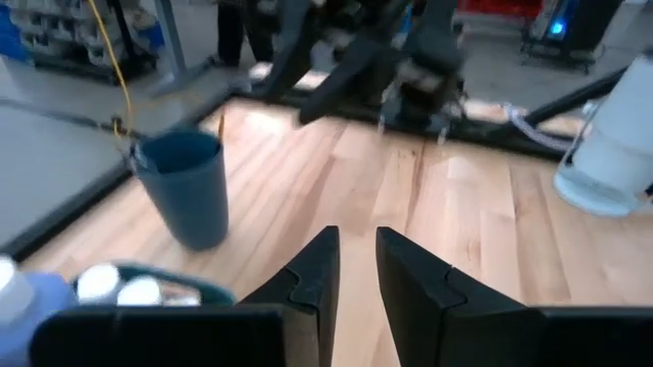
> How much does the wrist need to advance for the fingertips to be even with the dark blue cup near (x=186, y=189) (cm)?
19.0 cm.
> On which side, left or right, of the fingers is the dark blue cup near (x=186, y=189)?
Left.
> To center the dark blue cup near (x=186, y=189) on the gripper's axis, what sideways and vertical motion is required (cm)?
14.4 cm left, then 5.1 cm down.
